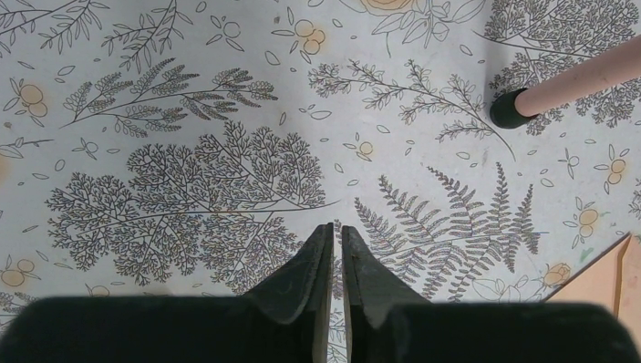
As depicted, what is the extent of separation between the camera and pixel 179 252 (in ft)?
0.768

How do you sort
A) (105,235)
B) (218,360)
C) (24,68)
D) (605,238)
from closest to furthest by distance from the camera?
(218,360)
(24,68)
(105,235)
(605,238)

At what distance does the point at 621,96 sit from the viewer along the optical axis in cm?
22.4

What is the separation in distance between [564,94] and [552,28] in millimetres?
74

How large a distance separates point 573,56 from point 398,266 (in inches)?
6.34

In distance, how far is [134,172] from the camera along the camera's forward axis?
0.220 metres

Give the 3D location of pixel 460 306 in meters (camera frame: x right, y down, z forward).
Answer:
(0.012, 0.011, 0.033)

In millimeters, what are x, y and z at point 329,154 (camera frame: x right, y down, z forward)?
(6, -15, 223)

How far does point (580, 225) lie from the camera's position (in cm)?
24.6

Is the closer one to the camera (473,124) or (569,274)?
(473,124)

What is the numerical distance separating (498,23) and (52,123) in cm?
24.3

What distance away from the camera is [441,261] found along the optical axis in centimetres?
24.7

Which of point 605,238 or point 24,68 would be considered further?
point 605,238

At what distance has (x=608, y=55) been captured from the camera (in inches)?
5.32

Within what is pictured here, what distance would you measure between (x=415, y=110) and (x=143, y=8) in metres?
0.150

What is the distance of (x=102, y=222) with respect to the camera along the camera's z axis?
22.6cm

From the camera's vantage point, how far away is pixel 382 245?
0.241m

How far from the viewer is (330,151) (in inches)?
8.78

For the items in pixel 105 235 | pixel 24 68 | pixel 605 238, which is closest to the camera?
pixel 24 68

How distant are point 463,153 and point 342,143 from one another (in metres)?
0.073

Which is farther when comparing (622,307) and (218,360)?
(622,307)

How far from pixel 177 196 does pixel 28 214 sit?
81mm

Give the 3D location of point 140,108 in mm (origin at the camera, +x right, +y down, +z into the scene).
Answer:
(-94, -38, 211)
